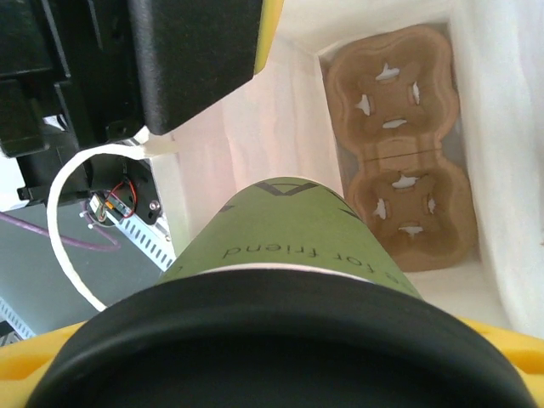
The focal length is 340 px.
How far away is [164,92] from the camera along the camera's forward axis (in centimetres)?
9.1

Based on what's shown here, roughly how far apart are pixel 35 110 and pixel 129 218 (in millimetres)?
434

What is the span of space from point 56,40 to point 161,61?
23mm

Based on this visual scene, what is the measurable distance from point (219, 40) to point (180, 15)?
1.3 cm

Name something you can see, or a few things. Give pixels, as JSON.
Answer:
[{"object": "takeout coffee", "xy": [297, 242]}, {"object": "black lid", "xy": [289, 340]}, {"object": "brown cardboard cup carrier", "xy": [404, 170]}]

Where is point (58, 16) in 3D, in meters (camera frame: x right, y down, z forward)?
(-0.046, -0.041, 0.072)

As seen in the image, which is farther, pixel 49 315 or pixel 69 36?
pixel 49 315

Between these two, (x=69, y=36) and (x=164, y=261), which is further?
(x=164, y=261)

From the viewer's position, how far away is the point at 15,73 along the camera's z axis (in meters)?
0.07

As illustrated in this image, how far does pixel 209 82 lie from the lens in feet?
0.32

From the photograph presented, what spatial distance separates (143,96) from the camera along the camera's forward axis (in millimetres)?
94

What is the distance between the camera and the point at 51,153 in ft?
1.15

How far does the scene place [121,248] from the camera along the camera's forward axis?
1.683 feet

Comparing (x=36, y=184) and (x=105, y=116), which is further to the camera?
(x=36, y=184)

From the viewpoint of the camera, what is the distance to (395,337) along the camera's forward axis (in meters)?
0.06

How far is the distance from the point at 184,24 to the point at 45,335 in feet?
0.27

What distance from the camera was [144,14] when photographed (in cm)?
7.5

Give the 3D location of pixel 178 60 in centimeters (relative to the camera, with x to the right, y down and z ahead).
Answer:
(-2.3, -3.8, 8.7)
